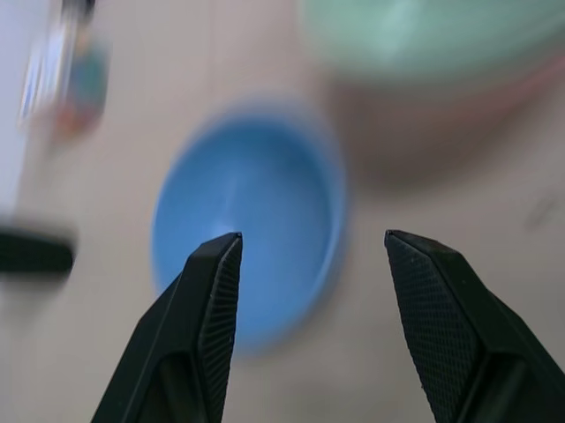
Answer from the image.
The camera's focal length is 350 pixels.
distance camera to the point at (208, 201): 0.26 m
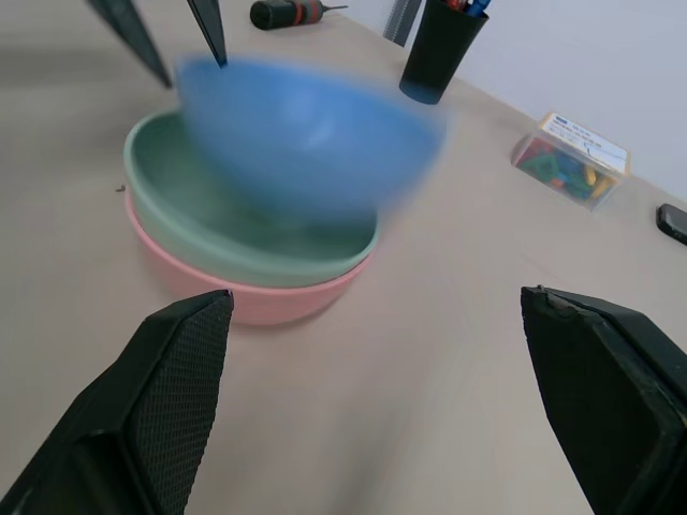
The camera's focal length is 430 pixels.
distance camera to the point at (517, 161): 0.52 m
